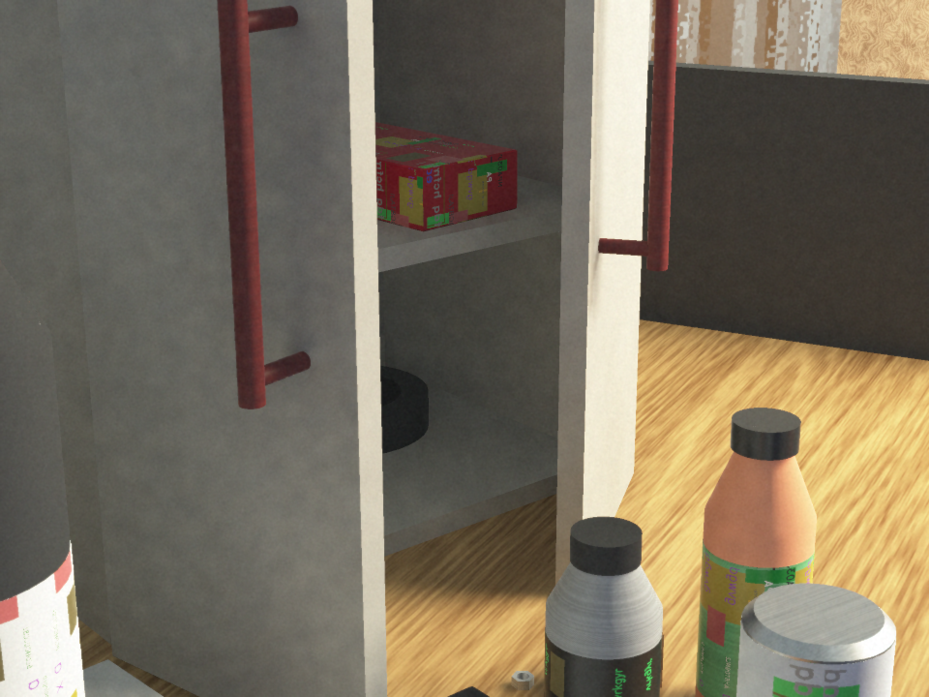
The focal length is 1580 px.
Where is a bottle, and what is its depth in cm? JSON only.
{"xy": [603, 617], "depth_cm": 65.0}
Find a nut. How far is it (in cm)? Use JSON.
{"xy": [523, 681], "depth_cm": 75.7}
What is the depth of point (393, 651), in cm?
79.4
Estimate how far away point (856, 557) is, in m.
0.89
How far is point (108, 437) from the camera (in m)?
0.74
